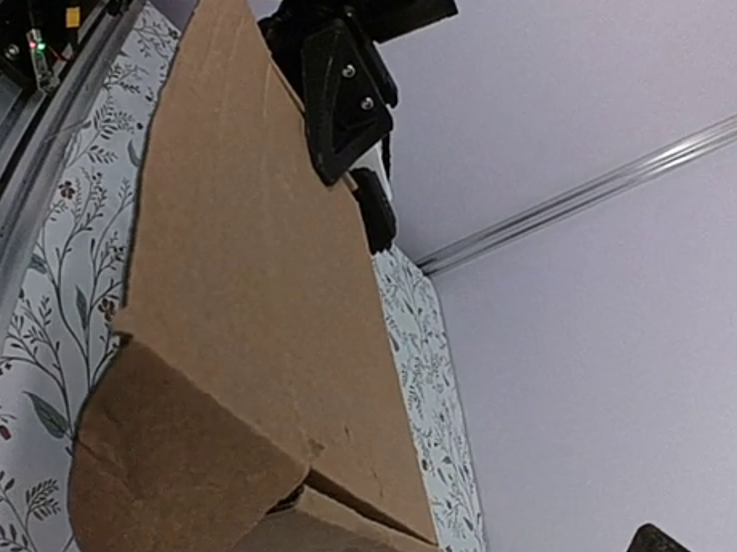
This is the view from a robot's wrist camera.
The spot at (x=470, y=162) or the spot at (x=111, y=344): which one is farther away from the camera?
the spot at (x=470, y=162)
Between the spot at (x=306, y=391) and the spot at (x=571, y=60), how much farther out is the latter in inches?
roughly 23 in
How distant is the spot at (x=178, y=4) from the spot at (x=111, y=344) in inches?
roughly 18 in
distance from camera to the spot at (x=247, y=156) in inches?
roughly 6 in
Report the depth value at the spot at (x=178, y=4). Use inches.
roughly 23 in
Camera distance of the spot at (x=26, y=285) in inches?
roughly 11 in
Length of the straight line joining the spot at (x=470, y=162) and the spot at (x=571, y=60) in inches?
roughly 9 in
